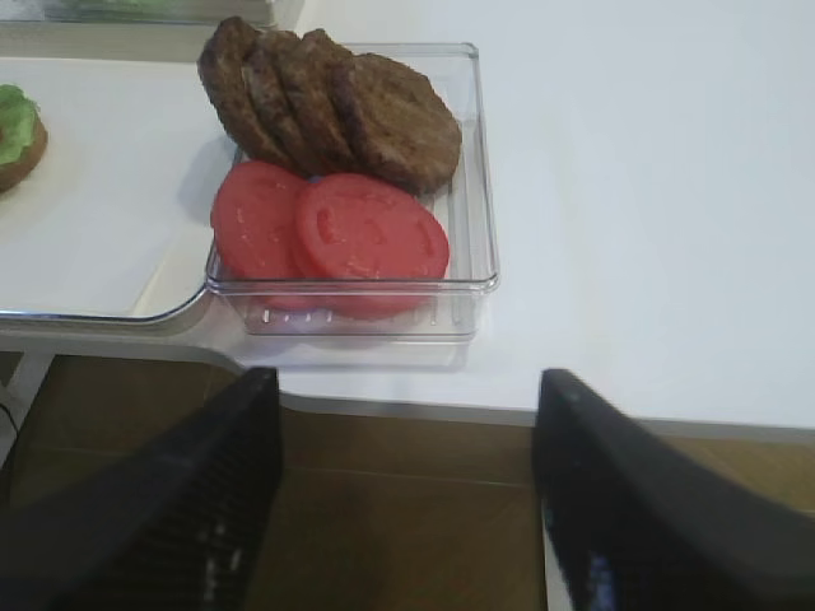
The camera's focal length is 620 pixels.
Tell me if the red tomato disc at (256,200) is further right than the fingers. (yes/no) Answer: No
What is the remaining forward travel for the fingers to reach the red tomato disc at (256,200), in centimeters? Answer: 19.8
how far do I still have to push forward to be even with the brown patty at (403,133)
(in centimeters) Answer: 26.0
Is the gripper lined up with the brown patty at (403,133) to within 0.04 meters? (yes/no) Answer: Yes
